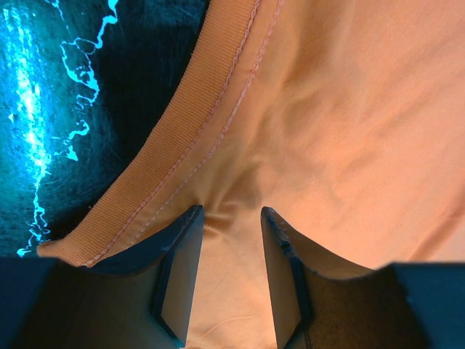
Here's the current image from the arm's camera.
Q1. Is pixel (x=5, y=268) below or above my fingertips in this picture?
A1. Below

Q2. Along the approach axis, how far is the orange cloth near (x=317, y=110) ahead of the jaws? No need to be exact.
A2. 3 cm

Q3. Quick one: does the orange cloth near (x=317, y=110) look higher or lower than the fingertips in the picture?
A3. Higher

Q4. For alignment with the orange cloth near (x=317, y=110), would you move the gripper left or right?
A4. Right

